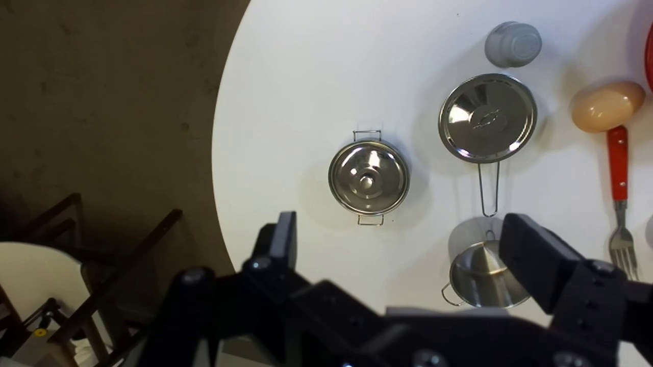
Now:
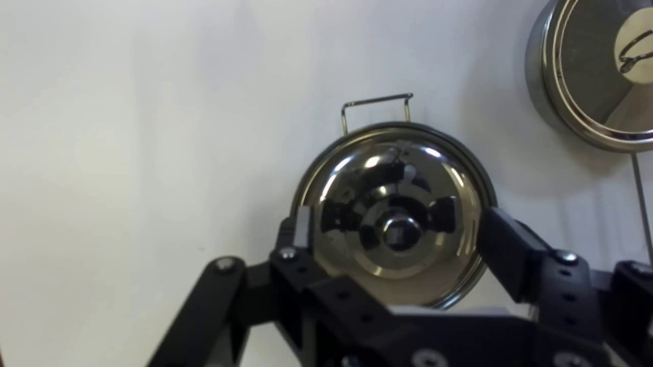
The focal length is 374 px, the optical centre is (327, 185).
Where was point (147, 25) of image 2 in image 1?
[283, 80]
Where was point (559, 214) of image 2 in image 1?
[454, 183]
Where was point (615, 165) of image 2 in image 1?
[483, 165]
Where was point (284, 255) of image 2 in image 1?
on the gripper
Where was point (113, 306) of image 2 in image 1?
[260, 191]
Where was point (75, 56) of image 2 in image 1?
[254, 90]
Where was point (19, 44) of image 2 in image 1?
[234, 82]
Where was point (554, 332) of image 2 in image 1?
on the gripper
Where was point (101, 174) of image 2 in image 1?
[260, 138]
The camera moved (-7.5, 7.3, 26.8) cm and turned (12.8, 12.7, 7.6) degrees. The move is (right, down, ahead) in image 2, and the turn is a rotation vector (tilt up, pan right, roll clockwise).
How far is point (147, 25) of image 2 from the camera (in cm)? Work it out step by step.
In image 1: (283, 80)
Lens distortion: small
Corrected for the turn = (283, 80) rotated by (-12.8, -12.7, -7.6) degrees = (190, 175)
Shift in y = 175 - 25 = 150 px
Pixels from centre = 175 - 185 = -10 px
Depth = (focal length · move down - pixels from centre · move ahead) / shift = (374 · 7.3 - (-10) · 26.8) / 150 = (2730.2 - (-268)) / 150 = 2998.2 / 150 = 20.0 cm
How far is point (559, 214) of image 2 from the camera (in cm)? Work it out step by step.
In image 1: (454, 183)
Lens distortion: small
Corrected for the turn = (454, 183) rotated by (-12.8, -12.7, -7.6) degrees = (372, 255)
Shift in x = 372 - 559 = -187 px
Pixels from centre = 372 - 327 = 45 px
Depth = (focal length · move right - pixels from centre · move ahead) / shift = (374 · (-7.5) - 45 · 26.8) / (-187) = (-2805 - 1206) / (-187) = -4011 / (-187) = 21.4 cm
